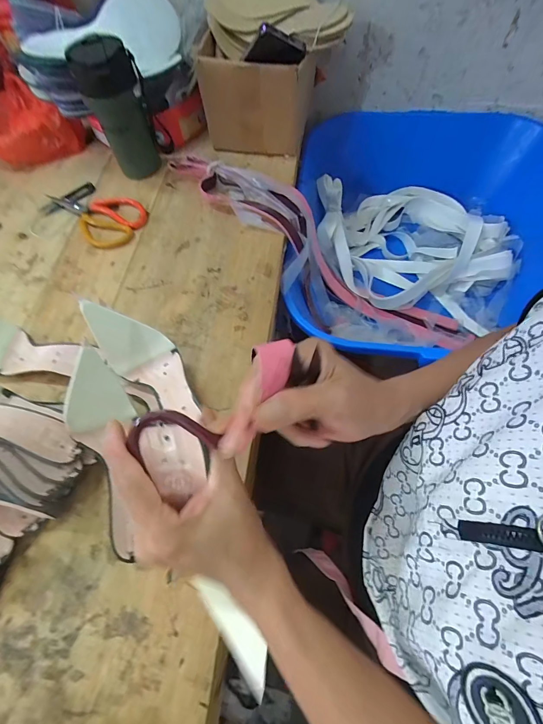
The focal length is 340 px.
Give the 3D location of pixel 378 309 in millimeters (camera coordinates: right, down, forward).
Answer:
(218, -108, 695)

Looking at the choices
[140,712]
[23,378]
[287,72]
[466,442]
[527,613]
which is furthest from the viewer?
[287,72]

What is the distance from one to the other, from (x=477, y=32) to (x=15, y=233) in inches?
36.16

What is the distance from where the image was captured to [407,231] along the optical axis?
77.9 centimetres

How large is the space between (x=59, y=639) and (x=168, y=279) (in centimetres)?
44.5

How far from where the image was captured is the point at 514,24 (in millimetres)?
625

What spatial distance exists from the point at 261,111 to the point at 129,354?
1.510 feet

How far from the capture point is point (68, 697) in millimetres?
318

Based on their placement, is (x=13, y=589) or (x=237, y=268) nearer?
(x=13, y=589)

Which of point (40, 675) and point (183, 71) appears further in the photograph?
point (183, 71)

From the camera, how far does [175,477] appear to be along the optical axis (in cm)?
23.6

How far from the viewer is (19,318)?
50.3cm

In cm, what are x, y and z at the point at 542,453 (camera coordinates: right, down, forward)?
(14.7, 5.0, 18.4)

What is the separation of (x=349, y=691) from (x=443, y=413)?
0.641 ft

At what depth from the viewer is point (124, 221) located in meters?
0.57

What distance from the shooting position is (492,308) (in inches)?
26.88

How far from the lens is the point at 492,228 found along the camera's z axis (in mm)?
697

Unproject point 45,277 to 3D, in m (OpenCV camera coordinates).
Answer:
(-0.355, -0.133, 0.533)

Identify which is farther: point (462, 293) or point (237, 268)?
point (462, 293)

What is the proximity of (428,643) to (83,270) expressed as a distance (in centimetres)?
60.2

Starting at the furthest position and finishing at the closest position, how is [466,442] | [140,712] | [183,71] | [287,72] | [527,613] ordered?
[183,71] > [287,72] > [140,712] > [466,442] > [527,613]

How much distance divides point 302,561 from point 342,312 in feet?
1.50

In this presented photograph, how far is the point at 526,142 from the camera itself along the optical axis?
28.87 inches
